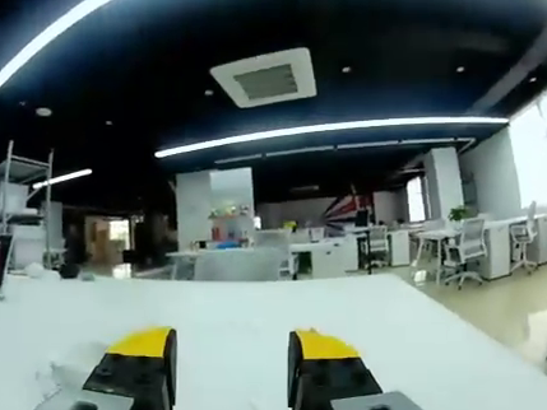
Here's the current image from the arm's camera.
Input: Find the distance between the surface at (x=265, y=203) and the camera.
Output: ~559.5 centimetres
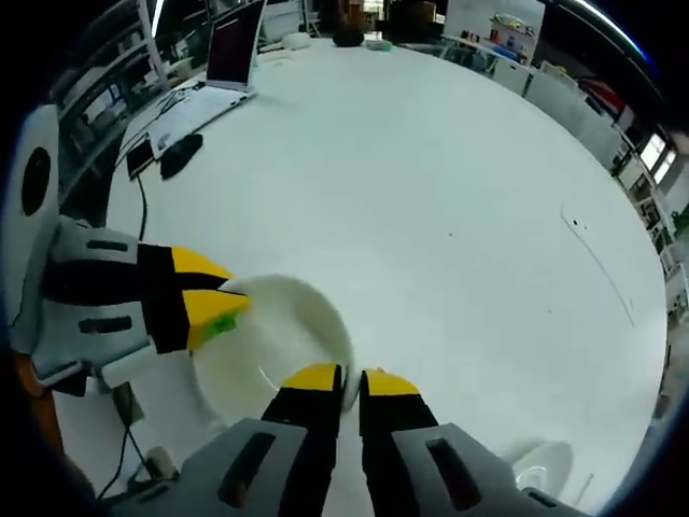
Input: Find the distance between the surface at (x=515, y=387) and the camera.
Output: ~14.5 centimetres
